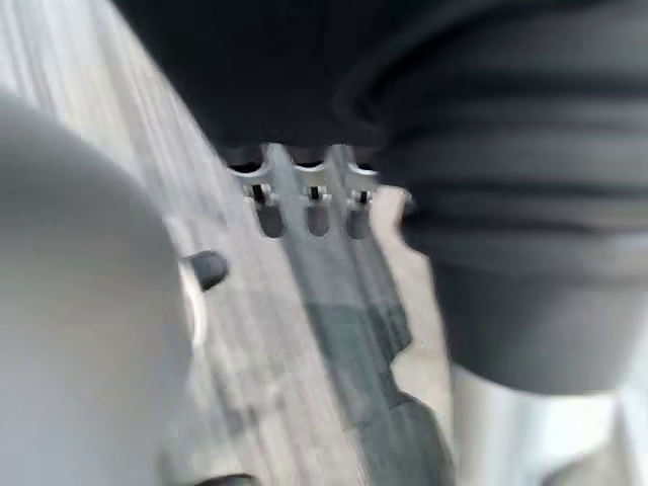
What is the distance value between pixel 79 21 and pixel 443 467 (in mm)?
1077

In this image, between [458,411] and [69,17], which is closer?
[458,411]

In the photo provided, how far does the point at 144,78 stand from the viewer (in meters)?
0.56

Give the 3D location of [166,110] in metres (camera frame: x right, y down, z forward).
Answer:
(-0.305, -0.261, 0.564)

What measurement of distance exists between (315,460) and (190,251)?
434 mm

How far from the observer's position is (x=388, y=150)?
0.07 m

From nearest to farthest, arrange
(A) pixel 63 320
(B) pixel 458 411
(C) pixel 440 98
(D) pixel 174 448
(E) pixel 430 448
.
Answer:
(C) pixel 440 98, (B) pixel 458 411, (A) pixel 63 320, (D) pixel 174 448, (E) pixel 430 448

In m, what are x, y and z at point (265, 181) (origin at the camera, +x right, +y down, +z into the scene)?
(-0.029, -0.031, 0.134)

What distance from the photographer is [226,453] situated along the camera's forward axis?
519 mm

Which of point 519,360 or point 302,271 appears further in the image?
point 302,271

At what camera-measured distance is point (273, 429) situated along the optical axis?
1.770 feet

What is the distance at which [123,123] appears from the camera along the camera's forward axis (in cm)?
54.6

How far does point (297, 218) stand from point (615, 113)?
55.9 centimetres

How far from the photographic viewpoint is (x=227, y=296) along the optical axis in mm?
550

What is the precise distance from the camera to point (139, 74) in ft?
1.84

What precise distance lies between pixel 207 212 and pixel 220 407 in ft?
1.13

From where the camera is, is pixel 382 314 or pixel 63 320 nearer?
pixel 63 320

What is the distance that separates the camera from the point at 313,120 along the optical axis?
7.7cm

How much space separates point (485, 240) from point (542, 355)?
0.03 metres

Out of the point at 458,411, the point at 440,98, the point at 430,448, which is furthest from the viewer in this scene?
the point at 430,448

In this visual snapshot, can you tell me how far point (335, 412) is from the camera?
56.3 centimetres

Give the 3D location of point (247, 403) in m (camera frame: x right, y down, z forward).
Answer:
(-0.149, 0.264, 0.536)

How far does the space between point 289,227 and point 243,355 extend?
0.811ft
